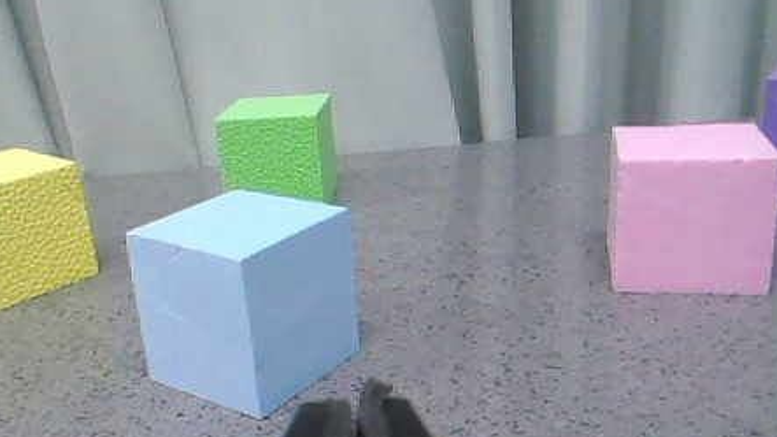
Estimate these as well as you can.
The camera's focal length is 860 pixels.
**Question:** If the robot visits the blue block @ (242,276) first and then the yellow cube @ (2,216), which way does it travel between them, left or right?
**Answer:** left

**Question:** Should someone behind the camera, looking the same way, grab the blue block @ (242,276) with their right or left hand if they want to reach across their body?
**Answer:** right

